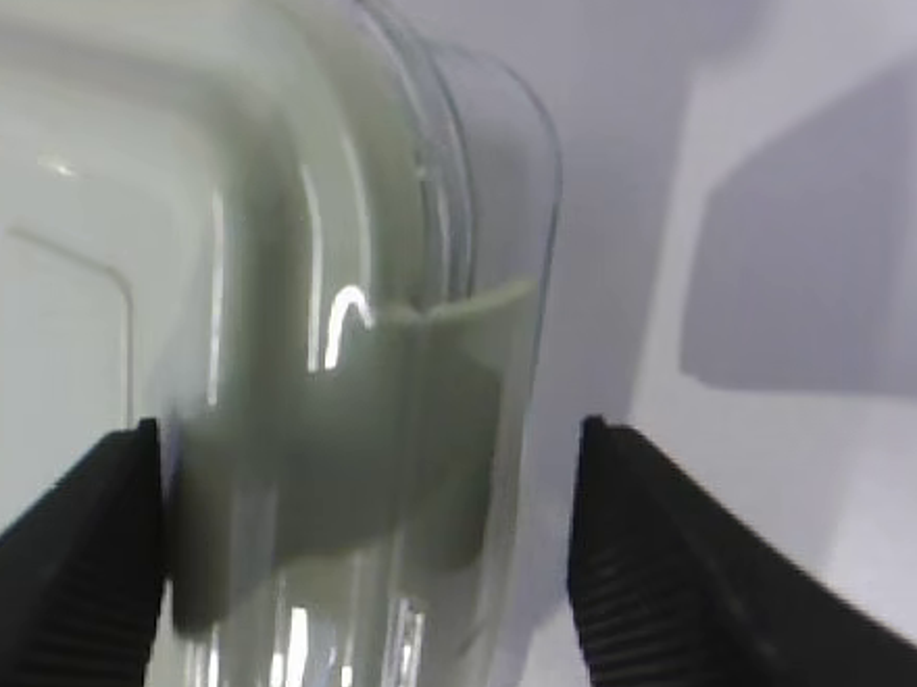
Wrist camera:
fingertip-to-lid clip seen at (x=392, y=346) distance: 2.8 cm.
